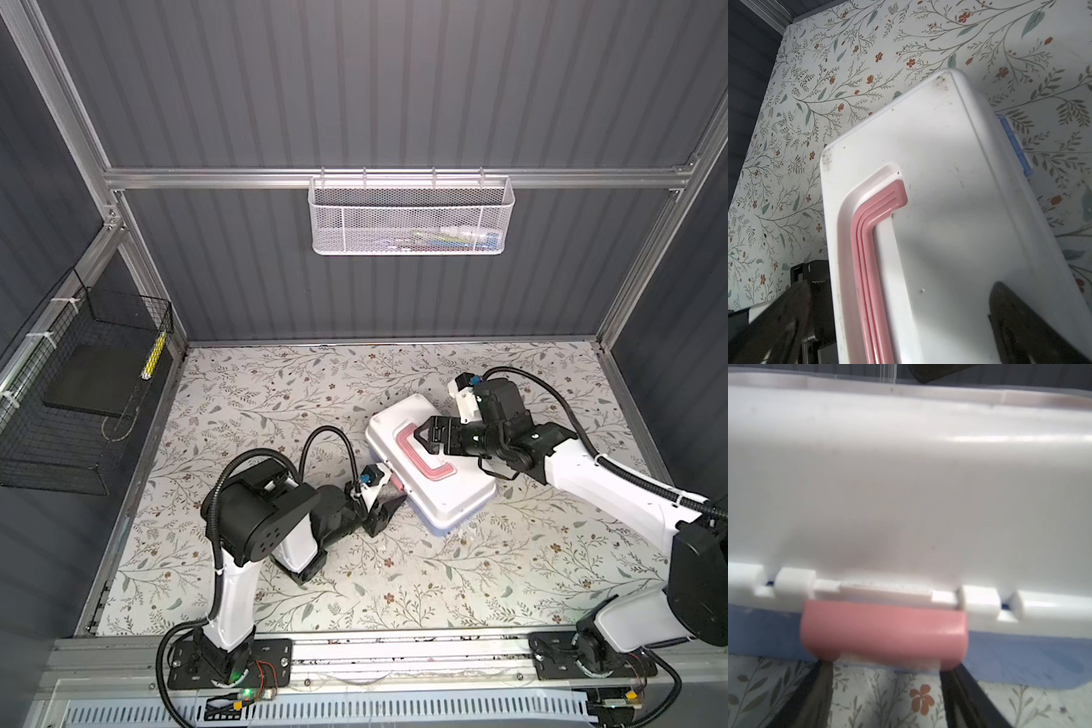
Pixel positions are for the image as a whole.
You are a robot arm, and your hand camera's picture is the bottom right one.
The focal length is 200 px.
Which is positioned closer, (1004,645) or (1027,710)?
(1004,645)

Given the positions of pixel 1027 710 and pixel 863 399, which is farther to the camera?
pixel 1027 710

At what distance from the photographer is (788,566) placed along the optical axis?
0.215 feet

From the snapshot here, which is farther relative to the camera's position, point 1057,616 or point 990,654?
point 990,654

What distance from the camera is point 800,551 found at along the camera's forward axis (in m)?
0.062

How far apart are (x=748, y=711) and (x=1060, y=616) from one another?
150 mm

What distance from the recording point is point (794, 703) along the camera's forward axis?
6.1 centimetres

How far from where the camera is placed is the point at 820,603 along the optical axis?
0.058 metres

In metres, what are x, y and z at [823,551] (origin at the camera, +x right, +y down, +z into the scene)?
(-0.028, 0.002, 0.063)

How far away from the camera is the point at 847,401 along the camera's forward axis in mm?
48

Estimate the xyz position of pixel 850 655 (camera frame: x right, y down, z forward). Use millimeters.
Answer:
(-18, 30, 59)

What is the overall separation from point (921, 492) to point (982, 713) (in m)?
0.063

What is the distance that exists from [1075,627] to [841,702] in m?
0.114

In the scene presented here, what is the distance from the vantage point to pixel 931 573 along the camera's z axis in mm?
68

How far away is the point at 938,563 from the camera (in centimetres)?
6.6

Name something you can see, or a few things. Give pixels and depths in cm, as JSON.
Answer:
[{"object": "pink latch", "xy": [884, 632], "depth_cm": 5.7}]

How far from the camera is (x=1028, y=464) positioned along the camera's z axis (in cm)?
5.1

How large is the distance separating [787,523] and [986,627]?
71 millimetres
